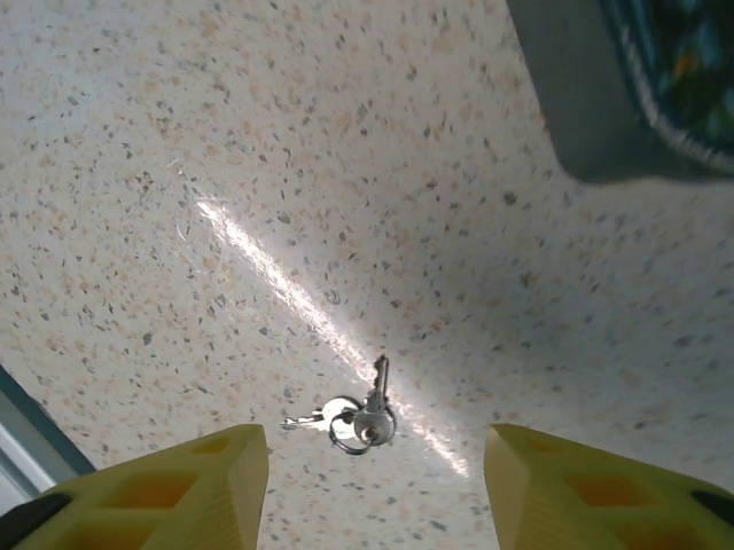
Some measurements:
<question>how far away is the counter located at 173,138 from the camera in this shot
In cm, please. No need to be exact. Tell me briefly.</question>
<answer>Estimated at 15 centimeters.</answer>
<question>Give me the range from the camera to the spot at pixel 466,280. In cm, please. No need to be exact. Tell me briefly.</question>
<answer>That's 14 centimeters.</answer>
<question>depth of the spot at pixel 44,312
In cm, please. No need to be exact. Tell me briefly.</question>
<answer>Approximately 18 centimeters.</answer>
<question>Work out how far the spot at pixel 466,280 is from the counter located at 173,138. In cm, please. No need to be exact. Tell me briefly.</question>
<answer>11 centimeters or so.</answer>
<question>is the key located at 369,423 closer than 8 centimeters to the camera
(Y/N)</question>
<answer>N.</answer>
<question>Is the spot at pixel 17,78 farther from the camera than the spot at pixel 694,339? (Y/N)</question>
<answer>Y.</answer>
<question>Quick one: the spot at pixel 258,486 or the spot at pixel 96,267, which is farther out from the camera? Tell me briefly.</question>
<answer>The spot at pixel 96,267 lies farther out.</answer>
